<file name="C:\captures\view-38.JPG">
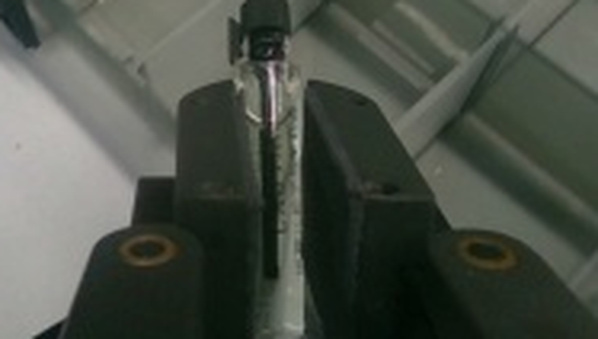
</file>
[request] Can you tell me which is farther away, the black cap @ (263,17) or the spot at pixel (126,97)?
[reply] spot at pixel (126,97)
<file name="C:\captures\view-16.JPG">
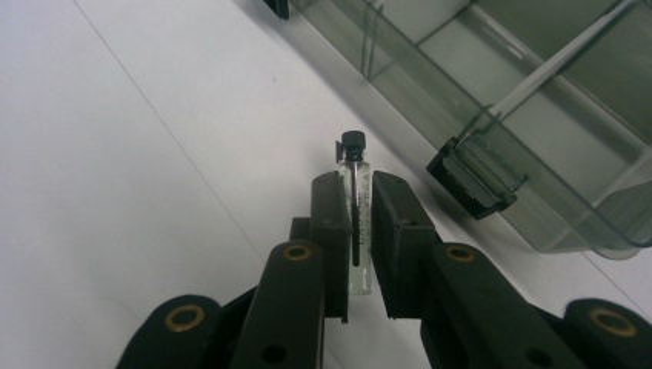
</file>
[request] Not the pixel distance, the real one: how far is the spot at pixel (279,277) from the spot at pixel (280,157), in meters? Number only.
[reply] 0.079
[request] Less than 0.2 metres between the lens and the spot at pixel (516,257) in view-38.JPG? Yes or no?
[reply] Yes.
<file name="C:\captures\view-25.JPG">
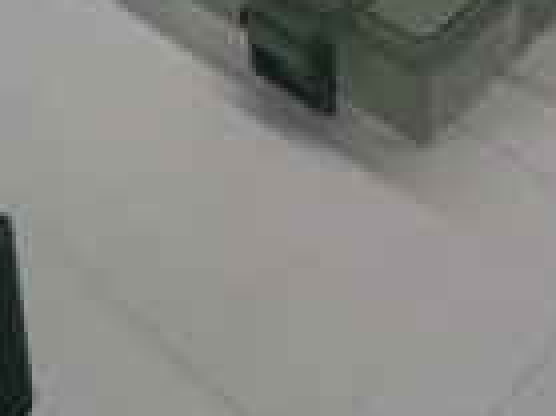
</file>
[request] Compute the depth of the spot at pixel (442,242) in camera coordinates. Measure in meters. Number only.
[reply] 0.207
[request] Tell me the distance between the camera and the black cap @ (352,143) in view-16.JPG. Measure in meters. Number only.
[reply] 0.094
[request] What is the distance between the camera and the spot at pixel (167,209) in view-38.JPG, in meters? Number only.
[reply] 0.086
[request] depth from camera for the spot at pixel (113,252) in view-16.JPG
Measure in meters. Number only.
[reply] 0.127
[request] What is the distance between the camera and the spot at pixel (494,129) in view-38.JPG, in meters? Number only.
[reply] 0.183
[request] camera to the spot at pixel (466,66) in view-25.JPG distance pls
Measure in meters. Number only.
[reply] 0.205
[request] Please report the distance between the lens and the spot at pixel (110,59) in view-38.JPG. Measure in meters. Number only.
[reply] 0.147
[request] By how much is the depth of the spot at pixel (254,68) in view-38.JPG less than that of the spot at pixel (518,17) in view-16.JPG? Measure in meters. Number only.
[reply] 0.043
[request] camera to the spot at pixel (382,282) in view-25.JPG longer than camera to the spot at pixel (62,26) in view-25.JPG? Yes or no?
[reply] No.
